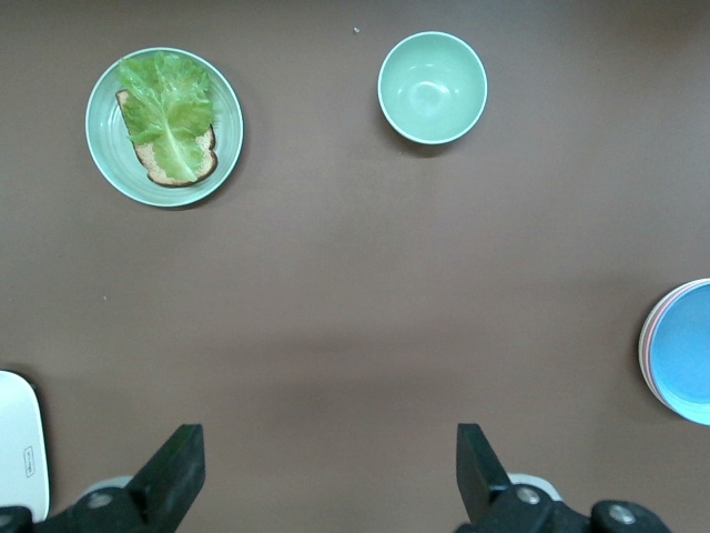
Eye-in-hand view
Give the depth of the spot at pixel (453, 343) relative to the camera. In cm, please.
60.0
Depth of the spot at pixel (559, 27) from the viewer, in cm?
57.0
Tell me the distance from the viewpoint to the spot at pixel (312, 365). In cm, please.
59.8
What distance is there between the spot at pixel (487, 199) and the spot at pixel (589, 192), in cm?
14.3
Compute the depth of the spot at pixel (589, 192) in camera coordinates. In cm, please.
58.9
